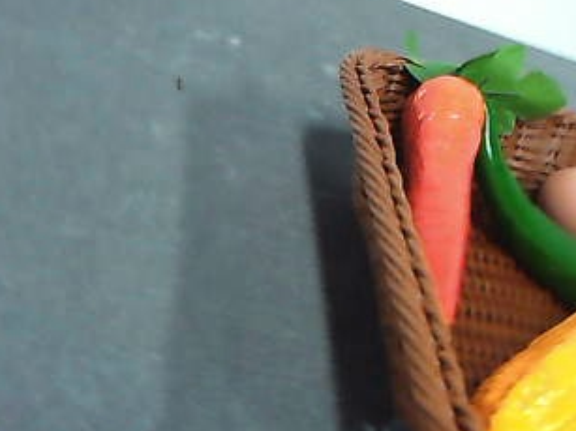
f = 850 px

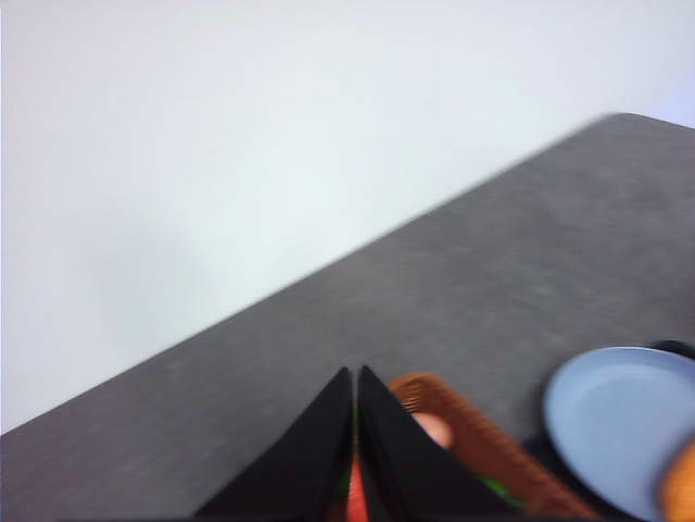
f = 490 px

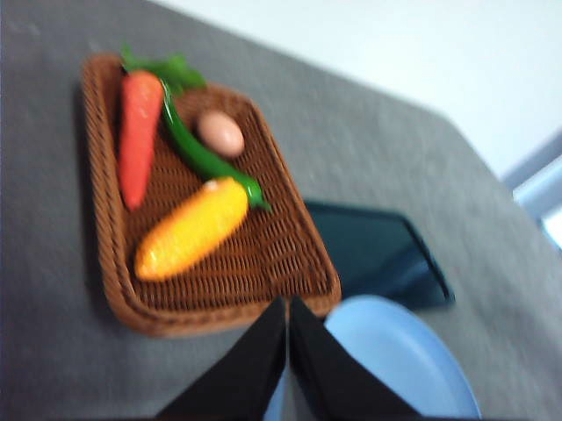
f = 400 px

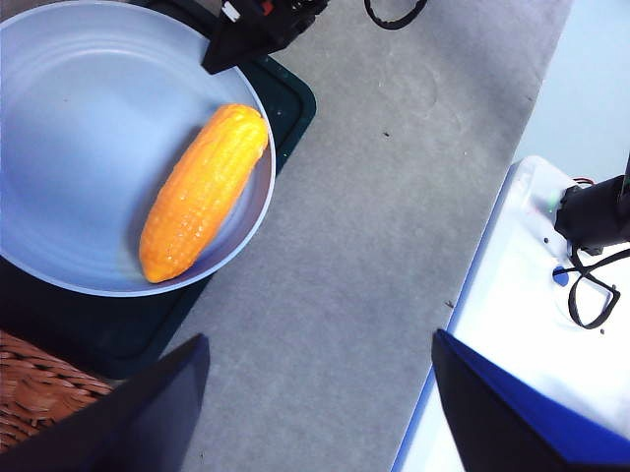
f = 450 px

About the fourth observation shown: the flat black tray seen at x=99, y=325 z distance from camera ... 11.6 in.
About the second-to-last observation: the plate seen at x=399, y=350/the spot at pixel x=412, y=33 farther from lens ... The spot at pixel x=412, y=33.
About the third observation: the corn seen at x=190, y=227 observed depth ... 12.6 in.
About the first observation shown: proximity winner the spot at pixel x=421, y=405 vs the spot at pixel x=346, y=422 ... The spot at pixel x=421, y=405.
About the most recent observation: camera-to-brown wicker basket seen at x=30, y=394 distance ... 9.6 in.
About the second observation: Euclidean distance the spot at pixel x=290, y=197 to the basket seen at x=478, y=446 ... 17.3 in.
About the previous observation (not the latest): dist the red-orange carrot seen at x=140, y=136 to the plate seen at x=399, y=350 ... 13.6 in.
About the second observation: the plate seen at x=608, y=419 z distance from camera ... 20.8 in.
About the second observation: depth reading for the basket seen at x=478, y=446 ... 19.1 in.
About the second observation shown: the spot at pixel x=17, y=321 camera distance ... 24.0 in.
